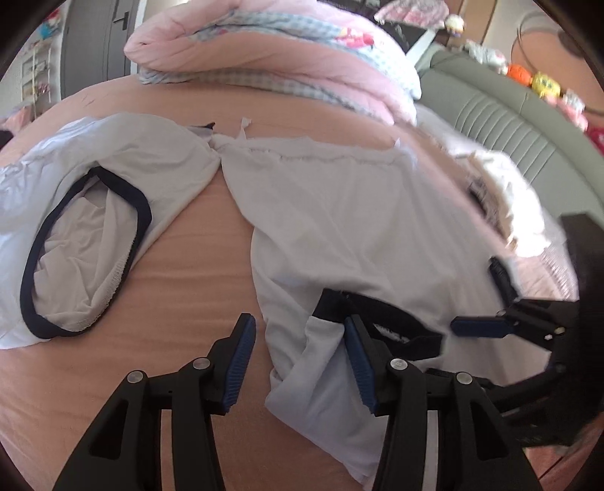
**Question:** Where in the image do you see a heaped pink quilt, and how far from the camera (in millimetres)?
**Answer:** (271, 64), 444 mm

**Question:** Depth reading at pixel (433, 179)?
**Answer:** 381 mm.

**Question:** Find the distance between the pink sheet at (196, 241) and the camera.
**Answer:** 149 mm.

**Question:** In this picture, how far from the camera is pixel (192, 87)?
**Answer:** 448 mm.

